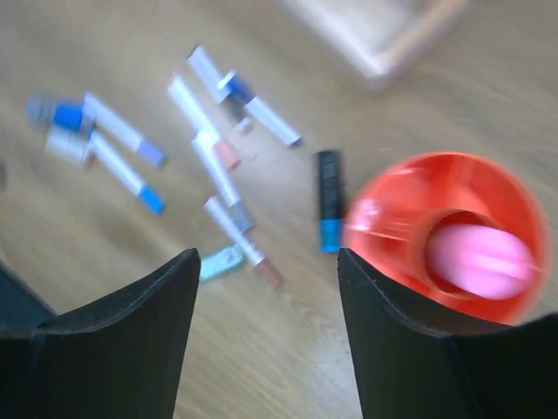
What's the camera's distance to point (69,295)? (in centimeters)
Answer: 38.9 centimeters
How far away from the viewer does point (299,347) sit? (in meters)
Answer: 0.360 meters
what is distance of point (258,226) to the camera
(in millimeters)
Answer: 371 millimeters
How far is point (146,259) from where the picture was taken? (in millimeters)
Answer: 382 millimeters
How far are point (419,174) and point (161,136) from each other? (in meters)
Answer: 0.277 meters
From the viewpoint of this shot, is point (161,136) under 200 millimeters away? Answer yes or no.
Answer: no
